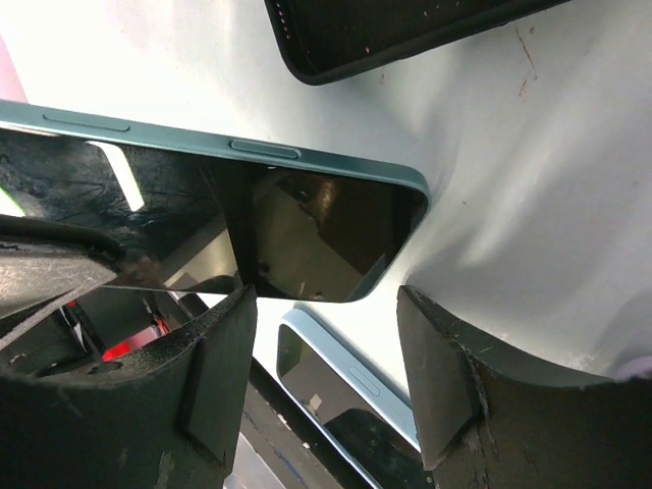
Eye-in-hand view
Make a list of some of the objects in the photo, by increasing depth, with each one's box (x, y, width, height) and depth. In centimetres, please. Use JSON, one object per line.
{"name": "teal smartphone", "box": [0, 101, 429, 202], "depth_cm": 11.4}
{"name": "black phone case", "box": [265, 0, 302, 86], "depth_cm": 11.6}
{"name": "light blue smartphone", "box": [273, 309, 159, 180], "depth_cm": 19.3}

